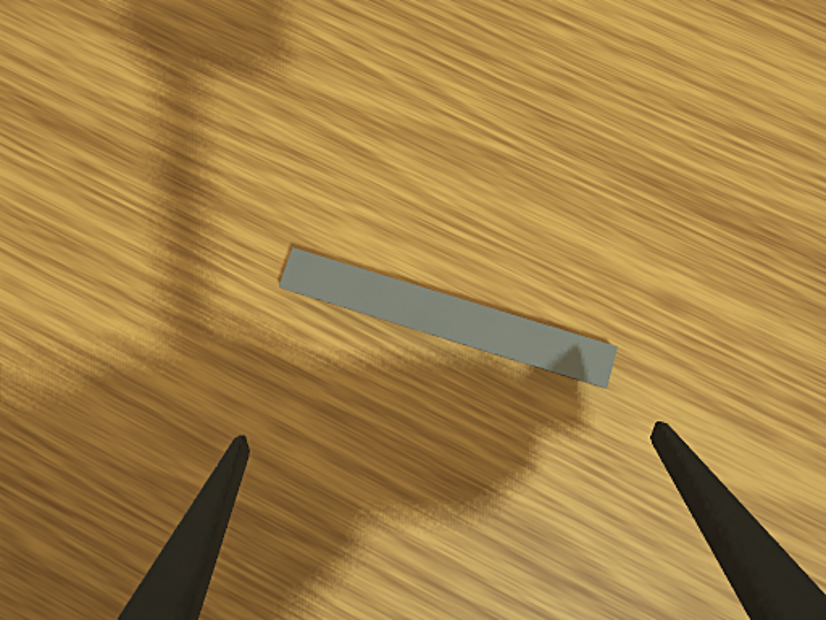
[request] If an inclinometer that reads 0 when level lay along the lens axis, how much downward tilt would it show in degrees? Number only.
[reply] 82
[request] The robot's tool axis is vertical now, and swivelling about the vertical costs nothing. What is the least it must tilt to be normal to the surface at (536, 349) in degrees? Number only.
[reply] 0
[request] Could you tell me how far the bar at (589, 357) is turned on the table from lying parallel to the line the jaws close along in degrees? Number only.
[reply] 19
